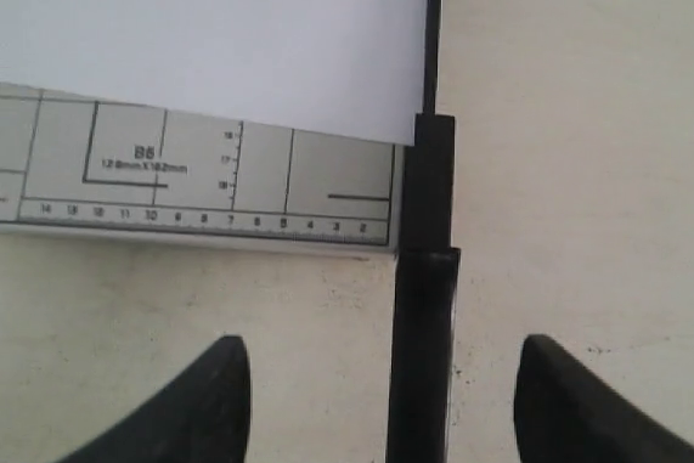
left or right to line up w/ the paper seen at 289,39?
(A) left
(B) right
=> (A)
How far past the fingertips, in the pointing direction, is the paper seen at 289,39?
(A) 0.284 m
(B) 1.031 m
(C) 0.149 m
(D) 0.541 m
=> (C)
